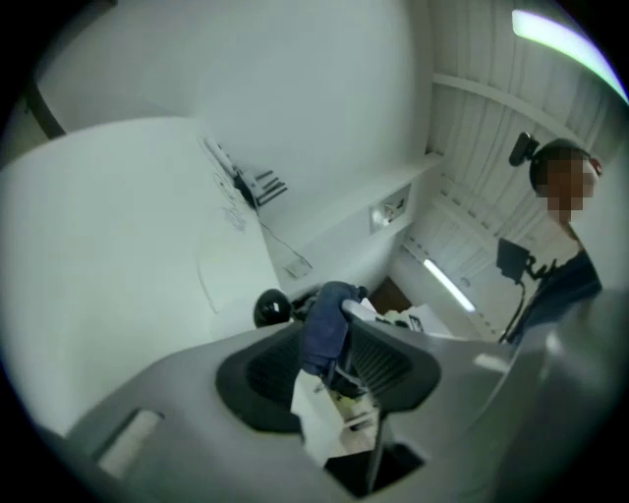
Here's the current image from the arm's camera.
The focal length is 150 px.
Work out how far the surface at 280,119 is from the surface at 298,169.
35.7 cm.

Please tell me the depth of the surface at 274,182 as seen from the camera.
91.5 cm.

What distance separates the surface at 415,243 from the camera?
282.3 cm.

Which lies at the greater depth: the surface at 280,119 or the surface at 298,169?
The surface at 298,169.

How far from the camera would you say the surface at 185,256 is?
19.1 cm.

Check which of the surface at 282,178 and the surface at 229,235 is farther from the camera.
The surface at 282,178.

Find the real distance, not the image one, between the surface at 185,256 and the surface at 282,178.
94.5 cm.

